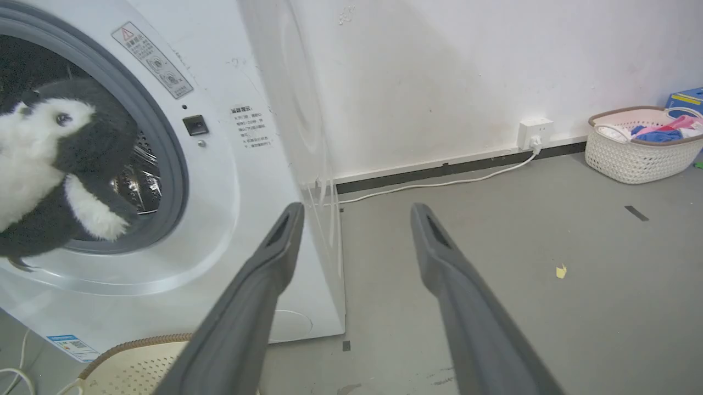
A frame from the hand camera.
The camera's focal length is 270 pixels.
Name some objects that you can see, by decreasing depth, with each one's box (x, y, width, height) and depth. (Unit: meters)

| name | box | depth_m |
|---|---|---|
| white power socket | [517, 118, 38, 32] | 0.856 |
| beige plastic laundry basket | [60, 334, 132, 61] | 0.476 |
| white washing machine | [0, 0, 345, 362] | 0.273 |

